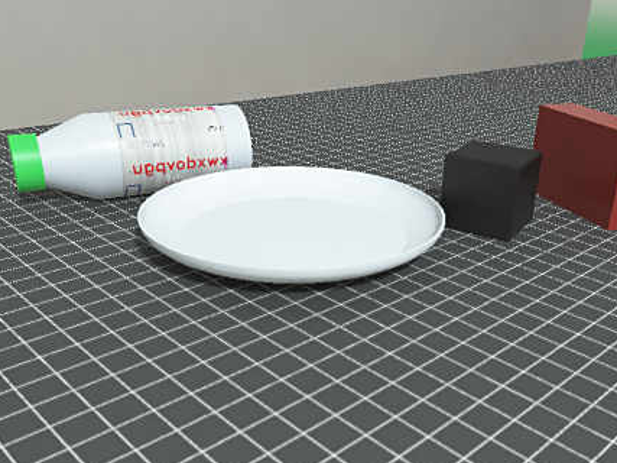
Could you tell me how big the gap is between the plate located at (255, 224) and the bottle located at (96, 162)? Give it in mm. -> 9
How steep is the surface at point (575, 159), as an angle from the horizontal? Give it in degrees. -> 90
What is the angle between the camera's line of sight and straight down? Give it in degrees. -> 69
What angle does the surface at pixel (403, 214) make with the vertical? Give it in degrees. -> 66
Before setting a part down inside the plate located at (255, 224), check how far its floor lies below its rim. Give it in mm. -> 13
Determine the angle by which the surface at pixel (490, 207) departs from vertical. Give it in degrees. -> 0
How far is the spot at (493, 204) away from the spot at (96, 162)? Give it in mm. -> 211
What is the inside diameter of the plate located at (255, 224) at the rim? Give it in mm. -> 147
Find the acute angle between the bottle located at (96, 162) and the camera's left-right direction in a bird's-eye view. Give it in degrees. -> 26
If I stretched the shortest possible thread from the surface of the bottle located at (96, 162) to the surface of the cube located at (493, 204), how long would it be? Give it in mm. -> 119
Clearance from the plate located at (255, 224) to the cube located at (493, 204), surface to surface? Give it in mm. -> 6
